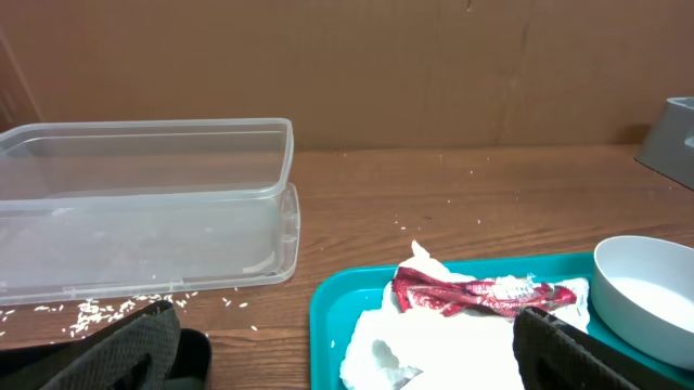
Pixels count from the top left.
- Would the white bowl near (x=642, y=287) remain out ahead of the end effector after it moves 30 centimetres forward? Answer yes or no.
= no
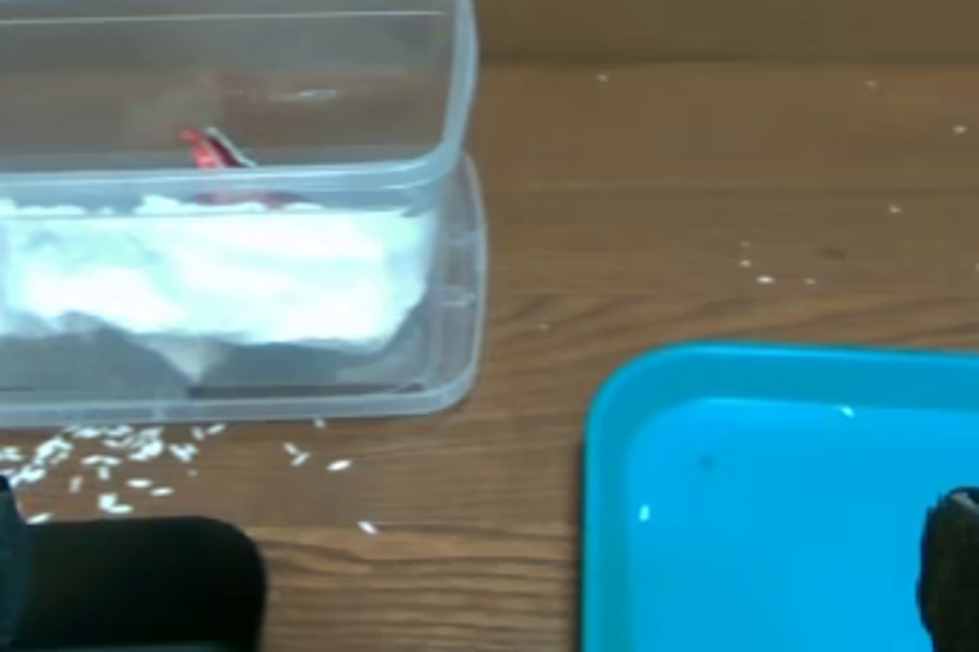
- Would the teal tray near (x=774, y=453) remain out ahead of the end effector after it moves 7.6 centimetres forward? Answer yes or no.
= yes
